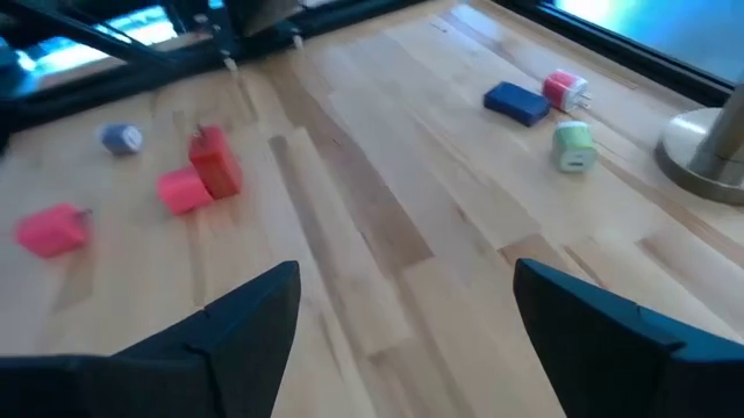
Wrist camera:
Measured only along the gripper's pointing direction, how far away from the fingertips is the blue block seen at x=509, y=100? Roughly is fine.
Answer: Approximately 31 centimetres
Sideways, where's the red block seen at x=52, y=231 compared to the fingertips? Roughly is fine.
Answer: Left by 30 centimetres
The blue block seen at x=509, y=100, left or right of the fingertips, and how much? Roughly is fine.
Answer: Right by 12 centimetres
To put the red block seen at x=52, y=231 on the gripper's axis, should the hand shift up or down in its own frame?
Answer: Down
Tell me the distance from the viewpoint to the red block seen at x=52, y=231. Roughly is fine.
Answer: Approximately 33 centimetres
